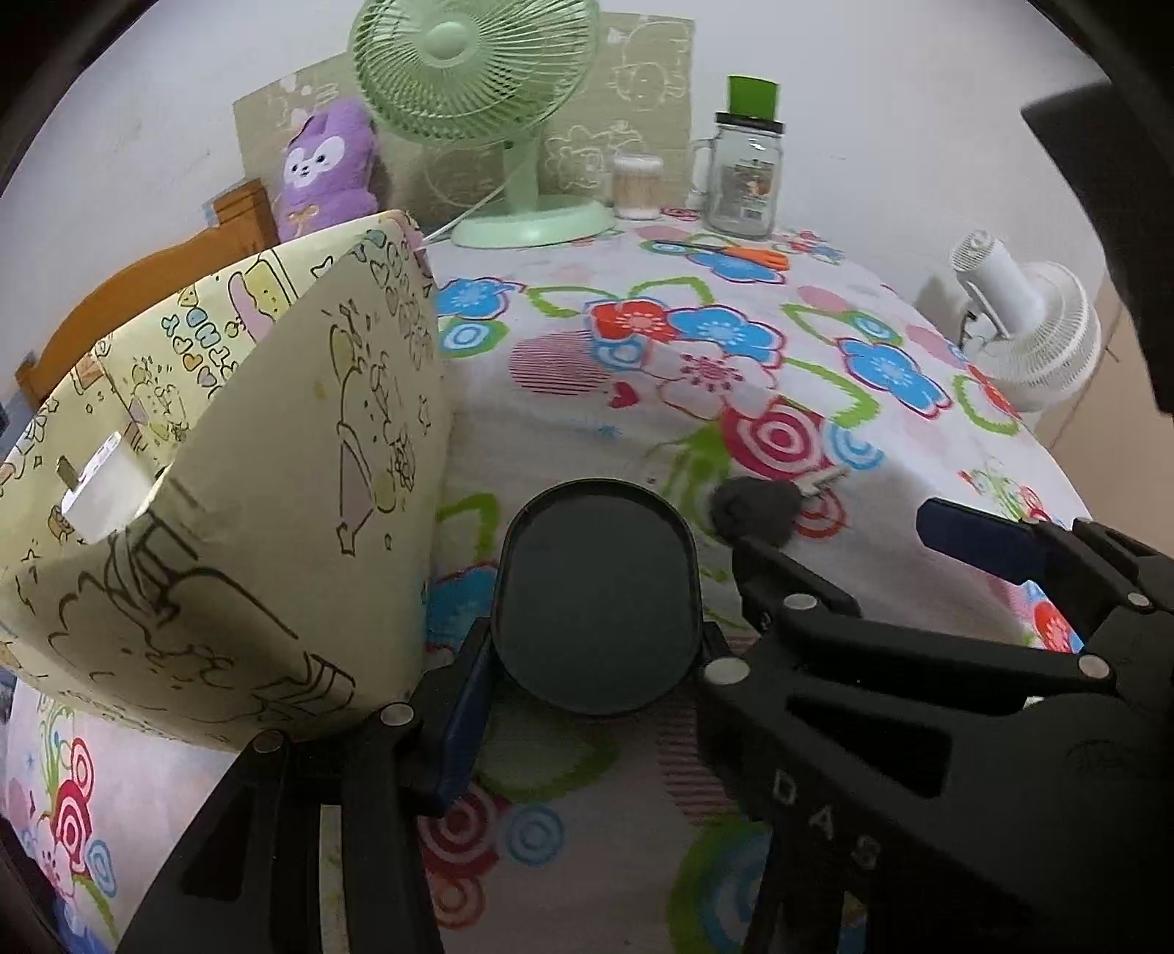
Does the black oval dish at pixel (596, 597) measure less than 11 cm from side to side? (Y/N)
Y.
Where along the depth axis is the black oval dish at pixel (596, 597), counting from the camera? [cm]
It's about 11.9 cm away.
